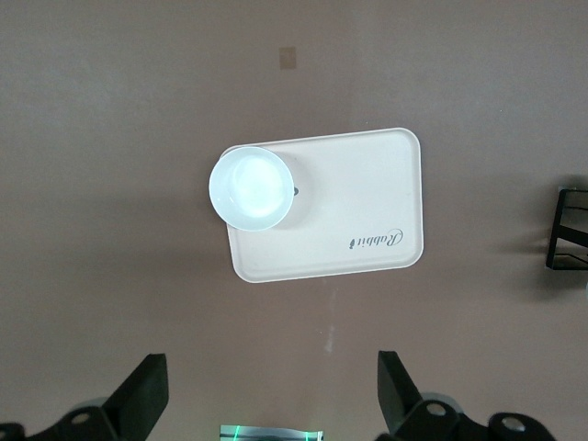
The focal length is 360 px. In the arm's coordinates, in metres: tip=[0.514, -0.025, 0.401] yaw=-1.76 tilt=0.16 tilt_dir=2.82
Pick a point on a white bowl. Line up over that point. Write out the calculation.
White bowl: at (252, 184)
Spot straight below the gripper: (295, 201)
Offset right in the image: about -0.064 m
Offset up in the image: about 0.031 m
Image right, in the arm's axes = (cos(yaw), sin(yaw)) = (cos(-1.76), sin(-1.76)) = (-0.188, -0.982)
Image up, in the arm's axes = (-sin(yaw), cos(yaw)) = (0.982, -0.188)
Move = offset right * image right + offset up * image up = -0.064 * (-0.188, -0.982) + 0.031 * (0.982, -0.188) = (0.042, 0.057) m
Target = tip + move = (0.514, -0.025) + (0.042, 0.057) = (0.556, 0.032) m
Distance to move = sqrt(0.042^2 + 0.057^2) = 0.071 m
Already lined up (within 0.02 m)? 0.071 >= 0.02, so no
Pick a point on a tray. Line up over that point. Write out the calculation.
Tray: at (354, 220)
Spot straight below the gripper: (295, 201)
Offset right in the image: about 0.093 m
Offset up in the image: about -0.031 m
Image right, in the arm's axes = (cos(yaw), sin(yaw)) = (cos(-1.76), sin(-1.76)) = (-0.188, -0.982)
Image up, in the arm's axes = (-sin(yaw), cos(yaw)) = (0.982, -0.188)
Move = offset right * image right + offset up * image up = 0.093 * (-0.188, -0.982) + (-0.031) * (0.982, -0.188) = (-0.048, -0.085) m
Target = tip + move = (0.514, -0.025) + (-0.048, -0.085) = (0.466, -0.110) m
Distance to move = sqrt((-0.048)^2 + (-0.085)^2) = 0.098 m
Already lined up (within 0.02 m)? 0.098 >= 0.02, so no
